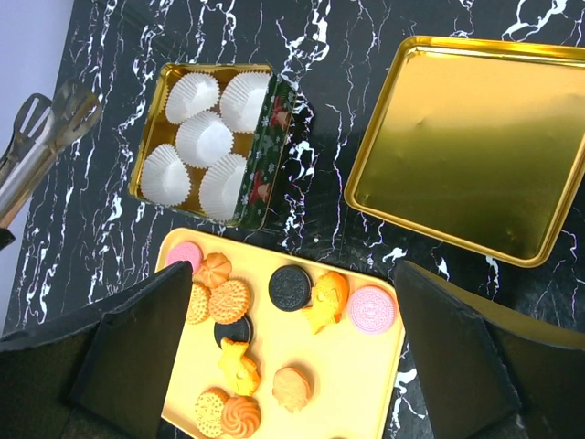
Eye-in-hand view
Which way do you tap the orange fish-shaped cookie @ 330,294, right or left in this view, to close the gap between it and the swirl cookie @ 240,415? left
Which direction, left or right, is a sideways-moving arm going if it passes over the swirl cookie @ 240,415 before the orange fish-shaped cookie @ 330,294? right
